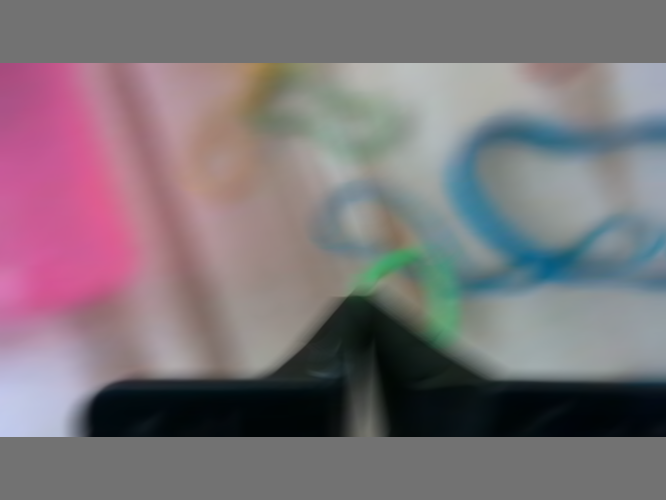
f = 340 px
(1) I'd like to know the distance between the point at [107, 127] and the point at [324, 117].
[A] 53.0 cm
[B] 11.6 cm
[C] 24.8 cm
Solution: B
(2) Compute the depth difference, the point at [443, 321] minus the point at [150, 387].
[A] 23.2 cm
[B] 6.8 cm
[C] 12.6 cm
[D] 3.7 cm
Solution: C
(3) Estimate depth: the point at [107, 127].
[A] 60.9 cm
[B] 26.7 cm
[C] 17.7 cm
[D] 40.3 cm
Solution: C
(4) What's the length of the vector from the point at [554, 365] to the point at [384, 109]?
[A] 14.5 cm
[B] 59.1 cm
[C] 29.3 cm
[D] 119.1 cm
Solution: A
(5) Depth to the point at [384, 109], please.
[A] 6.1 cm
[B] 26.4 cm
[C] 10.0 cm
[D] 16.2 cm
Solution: D
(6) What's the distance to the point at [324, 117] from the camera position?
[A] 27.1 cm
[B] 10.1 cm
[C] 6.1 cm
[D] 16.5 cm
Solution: D
